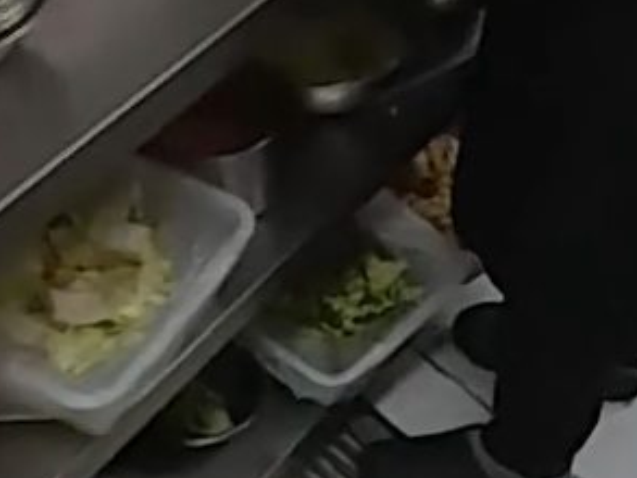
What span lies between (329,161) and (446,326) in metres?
0.405

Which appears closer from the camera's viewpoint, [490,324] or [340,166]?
[340,166]

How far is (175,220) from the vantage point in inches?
44.81

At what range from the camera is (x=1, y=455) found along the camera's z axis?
39.56 inches

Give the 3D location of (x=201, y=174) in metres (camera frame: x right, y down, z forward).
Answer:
(-0.114, -0.062, 1.178)

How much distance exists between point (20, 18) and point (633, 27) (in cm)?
82.9

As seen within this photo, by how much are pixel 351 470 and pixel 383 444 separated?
57mm

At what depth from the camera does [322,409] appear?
1541 mm

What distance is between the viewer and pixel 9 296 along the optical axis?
1.063 metres

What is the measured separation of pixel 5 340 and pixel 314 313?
2.100 ft

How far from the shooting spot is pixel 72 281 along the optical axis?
3.700 ft

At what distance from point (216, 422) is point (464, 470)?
36.7 centimetres

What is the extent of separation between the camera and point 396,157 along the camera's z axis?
1471mm

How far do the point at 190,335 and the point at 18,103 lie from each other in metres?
0.293

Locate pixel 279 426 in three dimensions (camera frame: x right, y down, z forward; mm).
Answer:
(-49, 236, 1519)

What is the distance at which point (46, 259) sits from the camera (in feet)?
3.774

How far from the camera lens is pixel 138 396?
3.547 feet

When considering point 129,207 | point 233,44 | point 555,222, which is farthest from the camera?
point 555,222

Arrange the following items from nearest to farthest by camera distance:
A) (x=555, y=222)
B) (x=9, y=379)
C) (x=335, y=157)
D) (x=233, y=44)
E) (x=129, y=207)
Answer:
(x=233, y=44) → (x=9, y=379) → (x=129, y=207) → (x=335, y=157) → (x=555, y=222)

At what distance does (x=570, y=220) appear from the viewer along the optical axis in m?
1.644

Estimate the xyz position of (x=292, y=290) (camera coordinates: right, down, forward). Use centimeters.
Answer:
(-3.5, 6.7, 159.5)

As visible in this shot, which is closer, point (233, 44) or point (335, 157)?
point (233, 44)

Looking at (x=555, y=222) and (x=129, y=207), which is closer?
(x=129, y=207)
